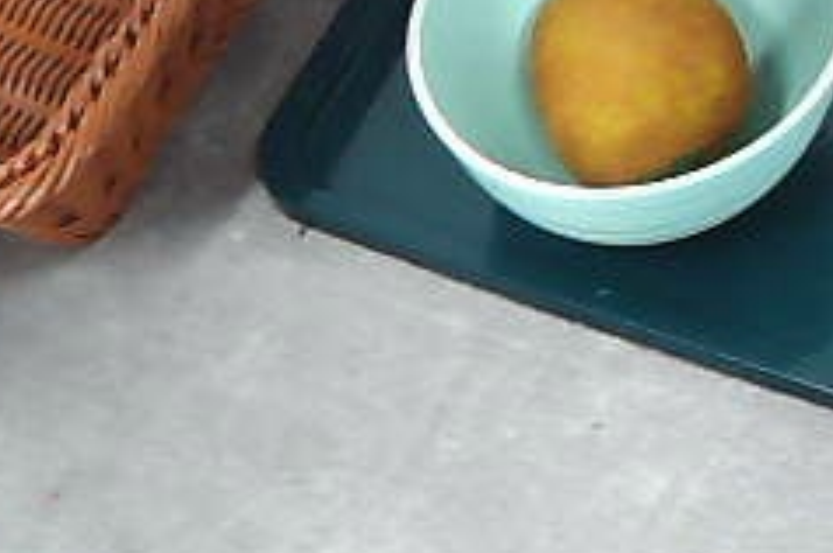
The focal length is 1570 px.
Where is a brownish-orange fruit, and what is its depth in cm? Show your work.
Location: (642, 82)
Edges: (541, 107), (736, 29)
Span in pixels = √((736 − 541)² + (107 − 29)²) = 210 px
True span ≈ 5.7 cm
Distance = focal length × true span / span in pixels = 1570 × 5.7 / 210 = 42.6 cm
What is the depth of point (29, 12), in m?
0.549
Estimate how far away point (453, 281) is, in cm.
47.0
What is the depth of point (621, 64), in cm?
42.9
